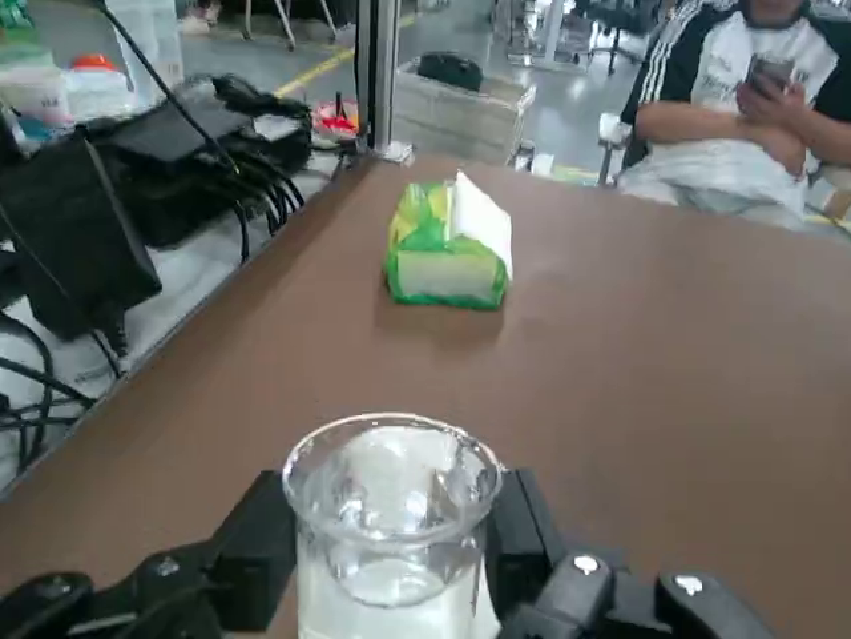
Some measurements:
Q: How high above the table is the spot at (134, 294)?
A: about 0.019 m
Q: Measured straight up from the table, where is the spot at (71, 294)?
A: about 0.027 m
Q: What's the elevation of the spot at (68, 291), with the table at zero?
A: about 0.029 m
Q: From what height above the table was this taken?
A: about 0.287 m
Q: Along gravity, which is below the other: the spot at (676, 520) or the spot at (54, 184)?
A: the spot at (676, 520)
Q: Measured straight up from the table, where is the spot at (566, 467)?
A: about 0.000 m
